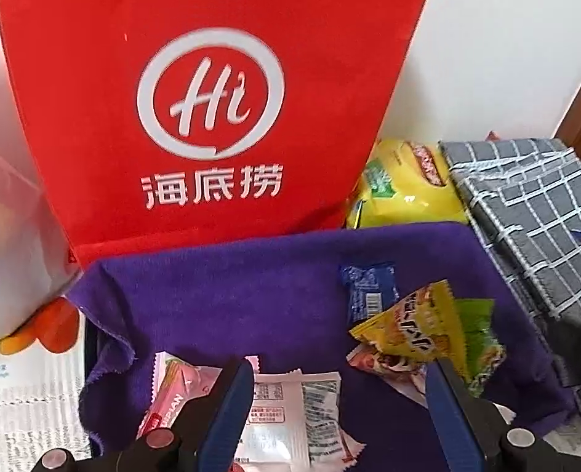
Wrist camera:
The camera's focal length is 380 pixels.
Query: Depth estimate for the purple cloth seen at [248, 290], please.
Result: Around 0.295 metres.
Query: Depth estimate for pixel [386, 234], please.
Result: Around 0.319 metres.
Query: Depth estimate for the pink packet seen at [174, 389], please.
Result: Around 0.184 metres.
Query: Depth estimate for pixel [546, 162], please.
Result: Around 0.394 metres.
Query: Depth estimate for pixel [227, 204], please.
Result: Around 0.265 metres.
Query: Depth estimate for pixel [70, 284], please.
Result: Around 0.287 metres.
